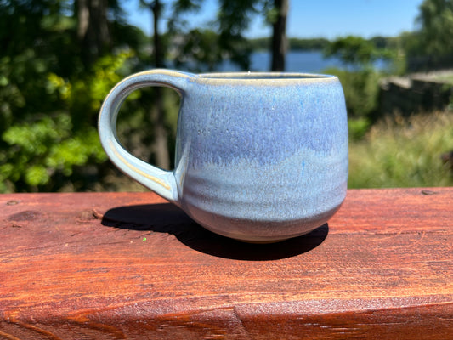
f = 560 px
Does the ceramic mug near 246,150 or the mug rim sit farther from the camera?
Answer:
the mug rim
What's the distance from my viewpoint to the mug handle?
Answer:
28.3 centimetres
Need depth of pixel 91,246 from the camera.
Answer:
28.2 centimetres
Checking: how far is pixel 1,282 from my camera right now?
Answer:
25.0 centimetres
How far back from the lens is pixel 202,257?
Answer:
27.1 centimetres
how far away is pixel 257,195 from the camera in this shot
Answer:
25.1 centimetres
